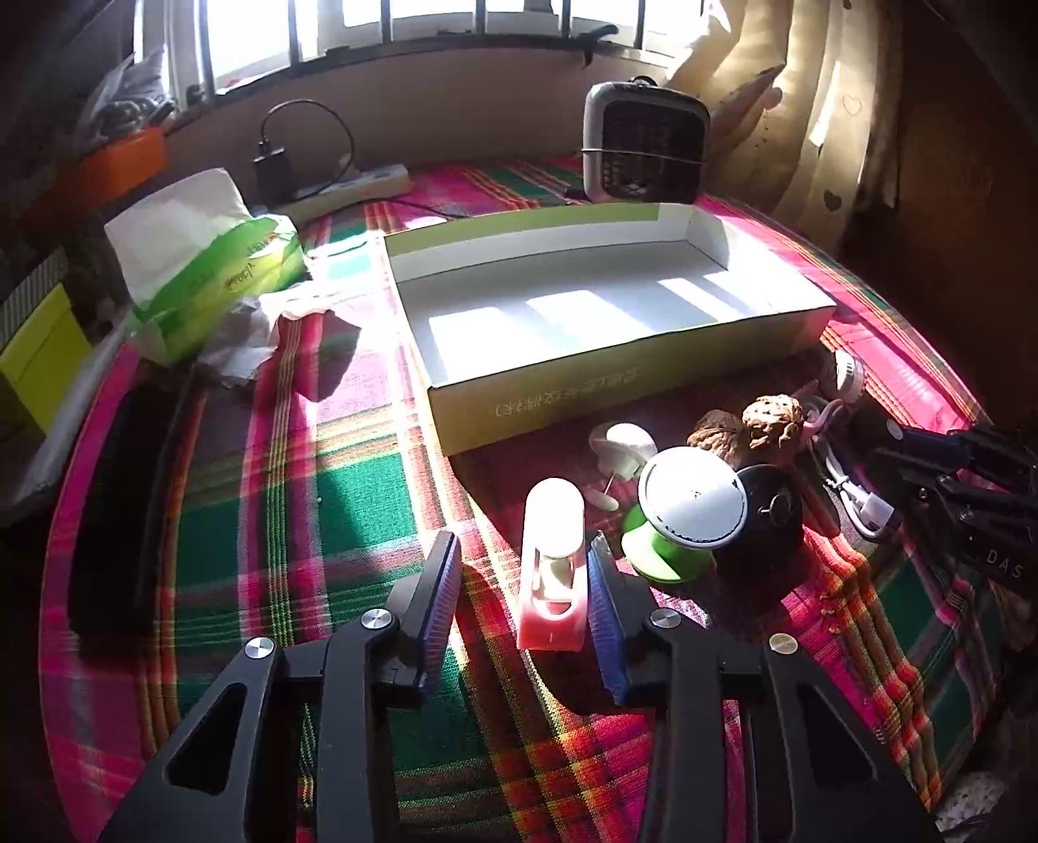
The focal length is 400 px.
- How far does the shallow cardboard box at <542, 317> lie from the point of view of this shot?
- 20.7 cm
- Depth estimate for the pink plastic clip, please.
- 10.2 cm
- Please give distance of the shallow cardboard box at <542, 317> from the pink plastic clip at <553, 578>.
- 14.7 cm
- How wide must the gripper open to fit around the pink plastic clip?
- 1.7 cm
